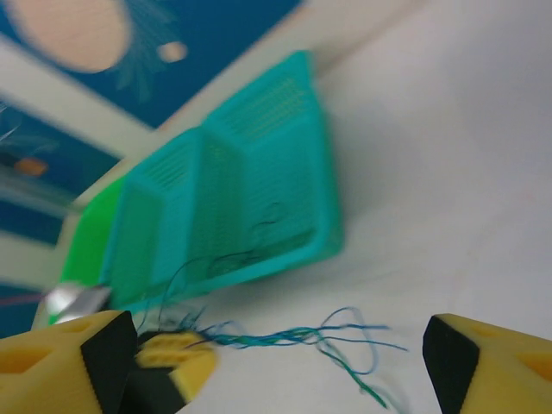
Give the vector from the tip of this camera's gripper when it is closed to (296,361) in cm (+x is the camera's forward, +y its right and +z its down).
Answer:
(34.8, 2.7, 16.9)

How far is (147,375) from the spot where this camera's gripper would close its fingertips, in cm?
22.0

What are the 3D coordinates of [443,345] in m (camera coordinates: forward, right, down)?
(0.084, 0.042, 0.035)

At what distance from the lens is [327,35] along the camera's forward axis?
0.582 m

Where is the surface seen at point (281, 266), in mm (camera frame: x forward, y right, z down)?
(386, 8, 67)

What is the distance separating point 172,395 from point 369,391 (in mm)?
218

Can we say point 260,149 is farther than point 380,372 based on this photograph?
Yes

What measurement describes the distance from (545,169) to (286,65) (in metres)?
0.376

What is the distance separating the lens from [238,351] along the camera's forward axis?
1.681 feet

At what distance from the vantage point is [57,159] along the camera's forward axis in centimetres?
80.1

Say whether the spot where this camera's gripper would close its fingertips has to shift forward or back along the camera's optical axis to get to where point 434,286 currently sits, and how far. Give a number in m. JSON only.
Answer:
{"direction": "forward", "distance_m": 0.275}

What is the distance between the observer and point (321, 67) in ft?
2.082

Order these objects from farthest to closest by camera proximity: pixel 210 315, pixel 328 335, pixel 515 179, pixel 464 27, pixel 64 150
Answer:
pixel 64 150
pixel 210 315
pixel 464 27
pixel 328 335
pixel 515 179

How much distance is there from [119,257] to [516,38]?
755 mm

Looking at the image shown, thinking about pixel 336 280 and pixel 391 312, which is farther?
pixel 336 280

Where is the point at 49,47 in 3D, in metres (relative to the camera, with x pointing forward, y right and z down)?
(0.570, -0.382, -0.271)

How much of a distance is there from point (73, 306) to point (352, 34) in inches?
22.59

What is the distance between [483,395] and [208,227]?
51.9 cm

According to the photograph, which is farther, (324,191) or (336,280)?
(336,280)

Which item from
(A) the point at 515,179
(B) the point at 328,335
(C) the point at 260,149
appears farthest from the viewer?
(C) the point at 260,149

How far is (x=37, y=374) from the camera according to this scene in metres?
0.060

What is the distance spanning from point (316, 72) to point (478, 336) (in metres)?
0.632

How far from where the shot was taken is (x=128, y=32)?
55.6cm

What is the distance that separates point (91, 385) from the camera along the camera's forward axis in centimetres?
7.5

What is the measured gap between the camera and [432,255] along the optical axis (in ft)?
1.257

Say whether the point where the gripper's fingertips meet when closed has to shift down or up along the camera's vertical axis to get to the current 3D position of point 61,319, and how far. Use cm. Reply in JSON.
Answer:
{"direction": "down", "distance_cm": 5.0}

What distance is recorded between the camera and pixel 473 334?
7.7cm
